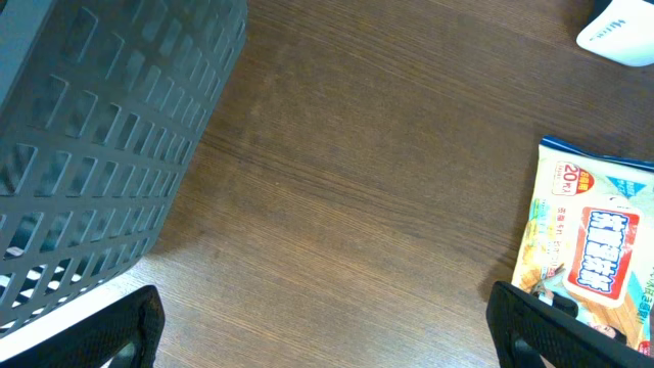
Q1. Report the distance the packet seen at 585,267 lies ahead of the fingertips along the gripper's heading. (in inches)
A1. Something like 8.2 inches.

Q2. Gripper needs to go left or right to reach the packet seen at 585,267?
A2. Hmm, right.

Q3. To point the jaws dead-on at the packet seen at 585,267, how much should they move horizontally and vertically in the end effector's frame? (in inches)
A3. Move 11.0 inches right and 6.4 inches down.

